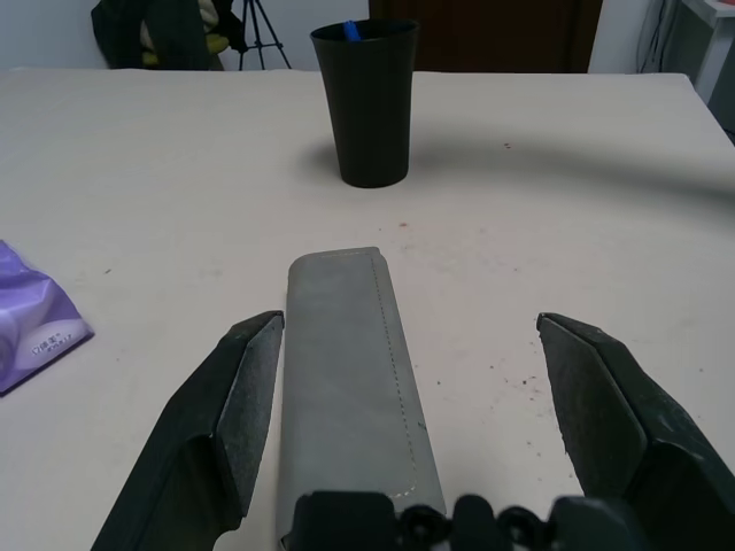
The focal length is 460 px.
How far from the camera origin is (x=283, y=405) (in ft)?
0.606

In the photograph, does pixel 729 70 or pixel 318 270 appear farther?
pixel 729 70

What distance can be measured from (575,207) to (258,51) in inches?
89.81

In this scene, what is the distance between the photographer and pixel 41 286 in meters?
0.225

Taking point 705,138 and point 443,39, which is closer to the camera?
point 705,138

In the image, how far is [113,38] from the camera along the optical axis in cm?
144.3

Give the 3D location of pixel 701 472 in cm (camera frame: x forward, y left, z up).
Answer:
(6.6, -4.9, -2.8)

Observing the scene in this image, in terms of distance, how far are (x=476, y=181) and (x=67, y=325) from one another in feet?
0.988

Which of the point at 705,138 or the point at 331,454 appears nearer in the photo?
the point at 331,454

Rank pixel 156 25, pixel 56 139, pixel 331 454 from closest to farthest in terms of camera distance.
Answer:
1. pixel 331 454
2. pixel 56 139
3. pixel 156 25

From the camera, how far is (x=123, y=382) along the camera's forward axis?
23.0cm

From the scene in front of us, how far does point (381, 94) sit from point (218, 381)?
28.5cm

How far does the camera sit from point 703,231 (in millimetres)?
290

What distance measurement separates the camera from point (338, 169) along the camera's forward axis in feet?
1.341

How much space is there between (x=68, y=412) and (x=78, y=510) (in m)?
0.056

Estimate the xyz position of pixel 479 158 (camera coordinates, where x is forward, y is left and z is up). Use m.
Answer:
(0.402, -0.099, 0.108)

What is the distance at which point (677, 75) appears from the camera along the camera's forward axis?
539mm

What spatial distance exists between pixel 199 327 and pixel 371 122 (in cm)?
19.3

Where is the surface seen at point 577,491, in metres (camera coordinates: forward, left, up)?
(0.169, -0.079, -0.080)

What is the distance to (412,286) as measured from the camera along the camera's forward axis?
27.1 cm

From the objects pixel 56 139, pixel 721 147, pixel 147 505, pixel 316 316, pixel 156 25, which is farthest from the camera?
pixel 156 25

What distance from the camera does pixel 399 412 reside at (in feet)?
0.570

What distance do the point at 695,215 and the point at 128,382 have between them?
36.8 cm
